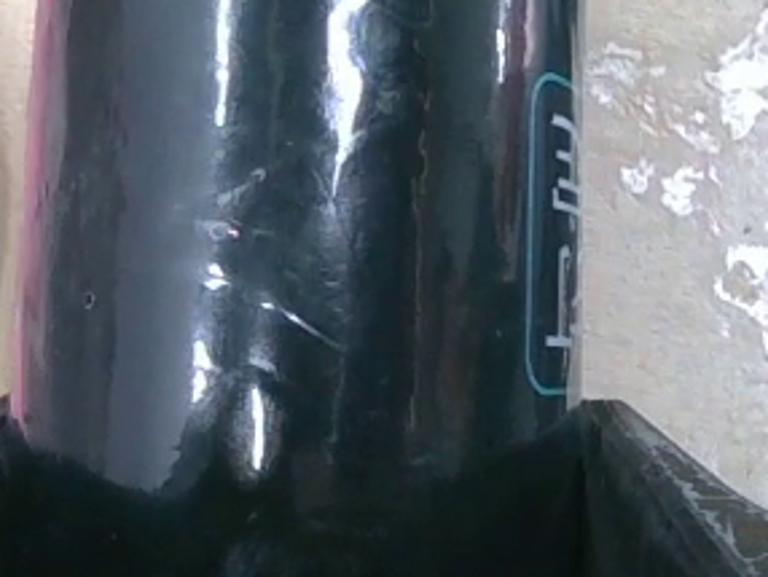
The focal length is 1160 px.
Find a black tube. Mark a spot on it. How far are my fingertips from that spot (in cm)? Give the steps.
Where the fingertips would meet: pixel (324, 429), depth ≈ 14.8 cm
Black tube: pixel (299, 497), depth ≈ 10.3 cm
Ahead = object depth − fingertip depth = 10.3 − 14.8 = -4.5 cm
Right of the fingertips ≈ 0.0 cm
Down from the fingertips ≈ -0.1 cm
Distance = √(ahead² + right² + down²) = √((-4.5)² + 0.0² + (-0.1)²) = 4.5 cm
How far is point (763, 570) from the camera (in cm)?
9.5
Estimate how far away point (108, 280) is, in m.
0.11
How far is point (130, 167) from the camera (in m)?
0.11
